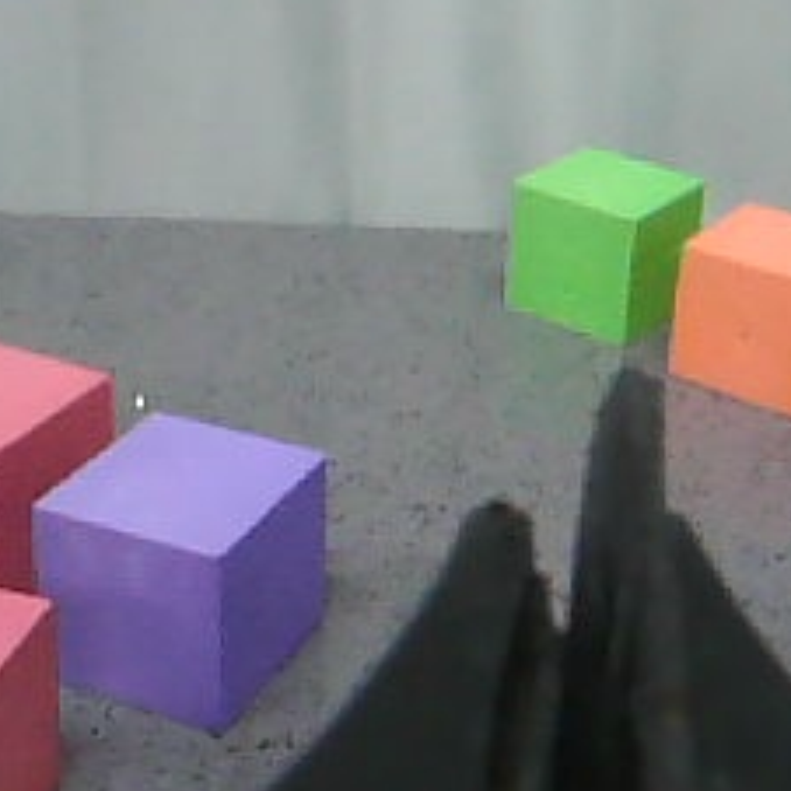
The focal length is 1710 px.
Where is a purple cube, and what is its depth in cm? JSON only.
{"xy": [183, 547], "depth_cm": 46.5}
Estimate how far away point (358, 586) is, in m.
0.557
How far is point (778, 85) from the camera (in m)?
0.812
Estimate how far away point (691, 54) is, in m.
0.805
